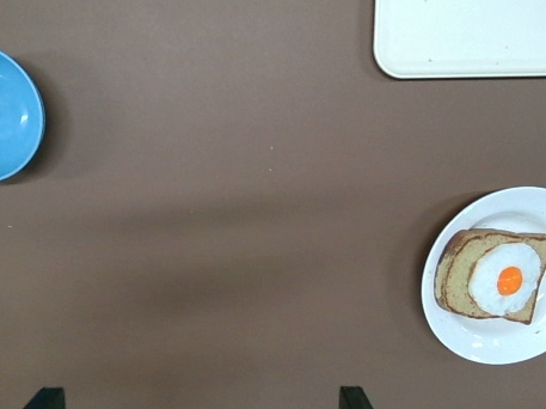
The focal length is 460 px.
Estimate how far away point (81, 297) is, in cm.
54.9
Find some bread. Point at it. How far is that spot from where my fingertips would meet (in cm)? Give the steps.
Where the fingertips would meet: at (204, 396), depth ≈ 16.4 cm
Bread: at (466, 246), depth ≈ 52.5 cm
Ahead = object depth − fingertip depth = 52.5 − 16.4 = 36.1 cm
Right of the fingertips ≈ 27.6 cm
Down from the fingertips ≈ -3.4 cm
Distance = √(ahead² + right² + down²) = √(36.1² + 27.6² + (-3.4)²) = 45.6 cm
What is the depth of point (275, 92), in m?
0.51
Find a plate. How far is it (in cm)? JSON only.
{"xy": [522, 209], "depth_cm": 53.7}
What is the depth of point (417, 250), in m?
0.56
